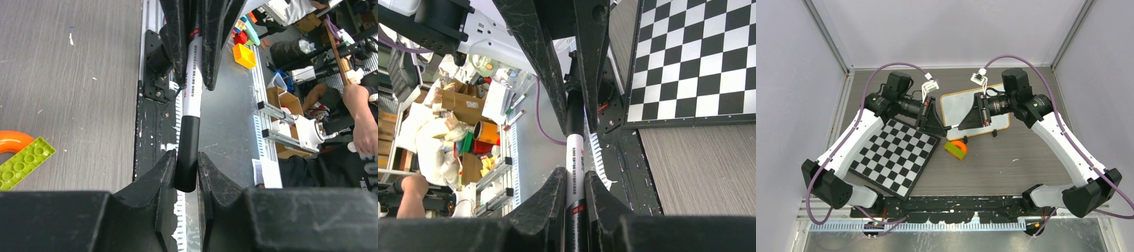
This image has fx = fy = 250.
Operator: In this image, how far are the gripper's fingertips from the chequered board at 722,59 in millimetres?
Robot: ~380 millimetres.
Operator: What distance is the barrel at 575,161 from the robot's fingertips in millimetres?
Robot: ~12 millimetres.
